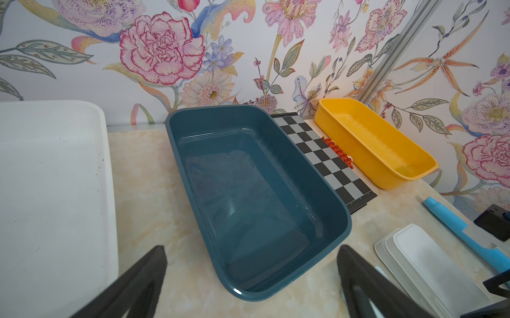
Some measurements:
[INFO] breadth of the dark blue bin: 0.350 meters
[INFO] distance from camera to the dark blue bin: 0.343 meters
